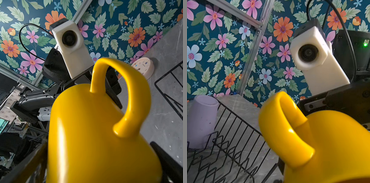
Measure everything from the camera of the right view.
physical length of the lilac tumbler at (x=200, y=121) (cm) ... 15.3
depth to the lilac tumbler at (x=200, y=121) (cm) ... 37.9
